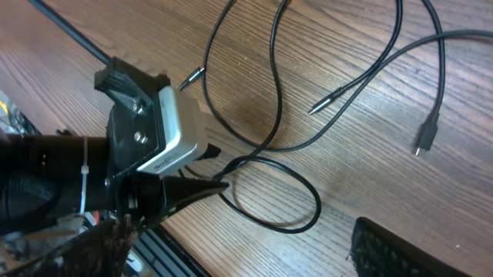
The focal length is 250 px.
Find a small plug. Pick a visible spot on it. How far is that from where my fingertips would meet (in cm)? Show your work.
Where the fingertips would meet: at (243, 229), depth ~ 9.5 cm
Small plug: at (428, 129), depth ~ 22.4 cm
Ahead = object depth - fingertip depth = 22.4 - 9.5 = 12.9 cm
Right of the fingertips ~ 16.7 cm
Down from the fingertips ~ -4.2 cm
Straight-line distance = sqrt(ahead**2 + right**2 + down**2) = sqrt(12.9**2 + 16.7**2 + (-4.2)**2) = 21.5 cm
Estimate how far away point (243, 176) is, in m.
0.322
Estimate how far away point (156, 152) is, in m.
0.134
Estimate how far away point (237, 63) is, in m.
0.317
